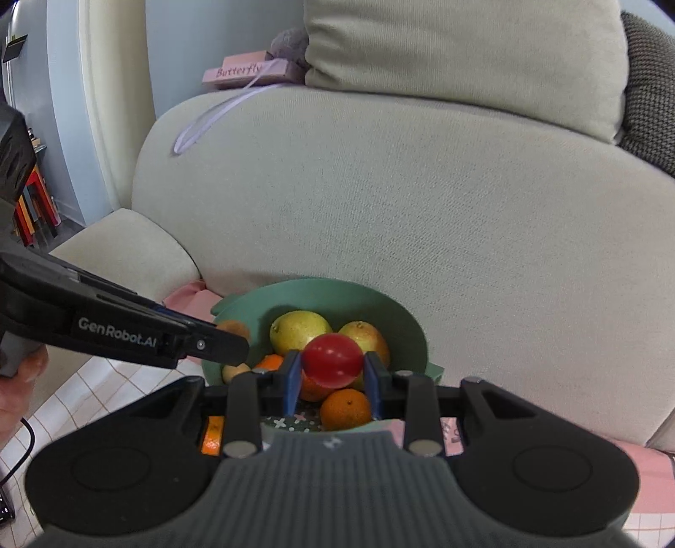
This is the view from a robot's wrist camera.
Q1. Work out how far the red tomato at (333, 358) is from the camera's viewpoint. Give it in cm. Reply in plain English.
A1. 13.7 cm, roughly.

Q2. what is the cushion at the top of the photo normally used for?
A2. it's used for leaning or resting against comfortably.

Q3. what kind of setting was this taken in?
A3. it's indoors, in a room with a light-coloured sofa.

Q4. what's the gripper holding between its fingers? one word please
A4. tomato

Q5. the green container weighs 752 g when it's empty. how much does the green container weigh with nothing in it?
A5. it weighs 752 g when empty.

